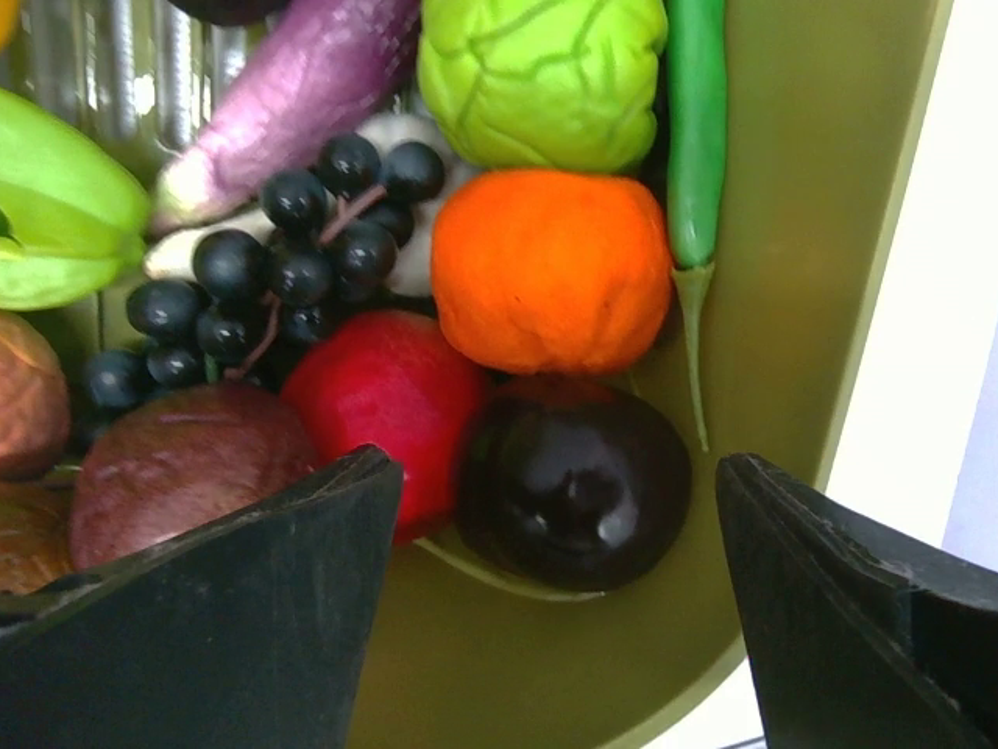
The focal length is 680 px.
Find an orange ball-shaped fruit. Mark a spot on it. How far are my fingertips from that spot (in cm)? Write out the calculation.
Where the fingertips would meet: pixel (555, 454), depth ≈ 14.9 cm
Orange ball-shaped fruit: pixel (551, 264), depth ≈ 17.0 cm
Ahead = object depth - fingertip depth = 17.0 - 14.9 = 2.1 cm
Right of the fingertips ≈ -0.2 cm
Down from the fingertips ≈ -4.5 cm
Distance = √(ahead² + right² + down²) = √(2.1² + (-0.2)² + (-4.5)²) = 5.0 cm
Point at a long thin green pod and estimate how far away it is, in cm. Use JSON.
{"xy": [697, 69], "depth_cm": 17.9}
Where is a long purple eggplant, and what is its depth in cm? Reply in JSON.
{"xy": [331, 63], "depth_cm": 19.0}
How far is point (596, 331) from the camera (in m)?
0.176
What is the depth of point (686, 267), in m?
0.186
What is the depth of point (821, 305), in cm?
15.7
